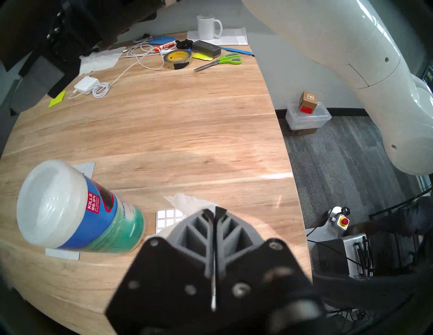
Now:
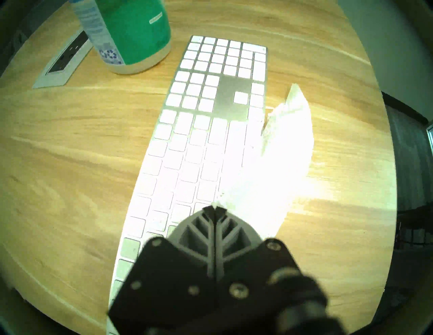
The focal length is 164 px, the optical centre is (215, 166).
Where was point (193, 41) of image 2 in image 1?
[159, 217]
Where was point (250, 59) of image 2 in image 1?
hidden
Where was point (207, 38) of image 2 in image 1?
[168, 211]
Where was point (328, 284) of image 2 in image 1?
out of view
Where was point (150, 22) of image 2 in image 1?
[130, 235]
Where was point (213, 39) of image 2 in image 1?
[172, 211]
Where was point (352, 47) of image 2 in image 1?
[275, 163]
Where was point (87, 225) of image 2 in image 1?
out of view
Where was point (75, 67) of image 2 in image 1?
hidden
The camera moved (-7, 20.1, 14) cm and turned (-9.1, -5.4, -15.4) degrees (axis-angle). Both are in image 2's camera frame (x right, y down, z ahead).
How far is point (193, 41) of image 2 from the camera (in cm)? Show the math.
Match in image 1: (159, 217)
Lens distortion: too large to triangulate
Depth: about 21.6 cm
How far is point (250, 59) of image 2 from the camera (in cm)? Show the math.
Match in image 1: hidden, so can't triangulate
Depth: about 20.9 cm
